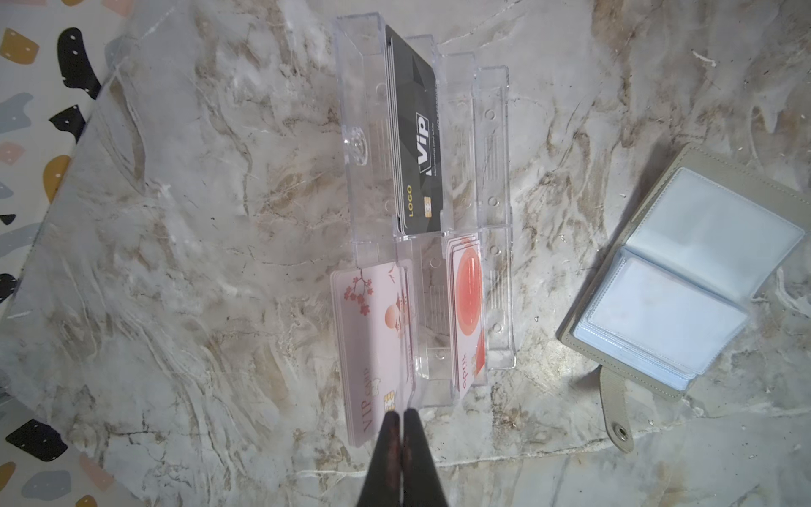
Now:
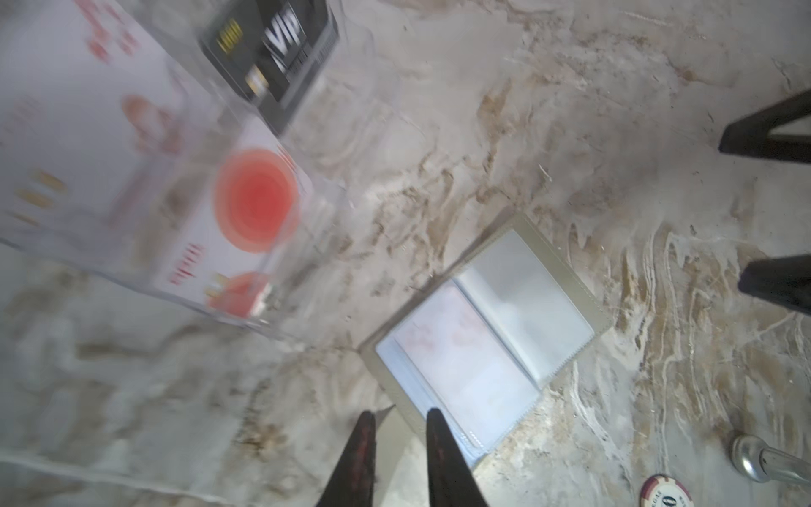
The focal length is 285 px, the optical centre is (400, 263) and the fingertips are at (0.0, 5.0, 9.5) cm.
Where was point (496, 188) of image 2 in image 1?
[643, 118]
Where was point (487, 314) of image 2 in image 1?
[672, 265]
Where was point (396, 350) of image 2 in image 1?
[592, 329]
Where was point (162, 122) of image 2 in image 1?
[399, 308]
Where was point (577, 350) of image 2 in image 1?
[784, 257]
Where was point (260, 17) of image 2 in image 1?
[412, 157]
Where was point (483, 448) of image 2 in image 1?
[695, 371]
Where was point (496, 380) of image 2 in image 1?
[697, 319]
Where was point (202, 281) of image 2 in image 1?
[469, 370]
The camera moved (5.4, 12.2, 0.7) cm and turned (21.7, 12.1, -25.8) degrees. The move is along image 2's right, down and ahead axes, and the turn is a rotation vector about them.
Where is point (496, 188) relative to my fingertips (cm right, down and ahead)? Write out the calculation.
Match in image 1: (643, 118)
Lens distortion: small
With the camera's turn undone = (643, 118) rotated by (-21.7, -12.1, 25.8) degrees = (557, 328)
Shift in y = 328 - 188 = 140 px
Pixels from centre = 328 - 263 = 65 px
Depth = (focal length * move down - pixels from centre * move ahead) / shift = (285 * 12.2 - 65 * 0.7) / 140 = (3477 - 45.5) / 140 = 3431.5 / 140 = 24.5 cm
Right of the camera ≈ 8.2 cm
Down from the camera ≈ -6.0 cm
From the fingertips = (right, down, depth) - fingertips = (8.2, -6.0, 24.5) - (0.0, 5.0, 9.5) = (8.2, -11.0, 15.0) cm
Between the fingers? no
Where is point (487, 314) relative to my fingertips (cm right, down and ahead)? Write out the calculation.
Match in image 1: (672, 265)
Lens distortion: small
With the camera's turn undone = (672, 265) rotated by (-21.7, -12.1, 25.8) degrees = (556, 474)
Shift in y = 474 - 314 = 160 px
Pixels from centre = 474 - 263 = 211 px
Depth = (focal length * move down - pixels from centre * move ahead) / shift = (285 * 12.2 - 211 * 0.7) / 160 = (3477 - 147.7) / 160 = 3329.3 / 160 = 20.8 cm
Right of the camera ≈ 6.3 cm
Down from the camera ≈ 3.5 cm
From the fingertips = (right, down, depth) - fingertips = (6.3, 3.5, 20.8) - (0.0, 5.0, 9.5) = (6.3, -1.5, 11.3) cm
Between the fingers? no
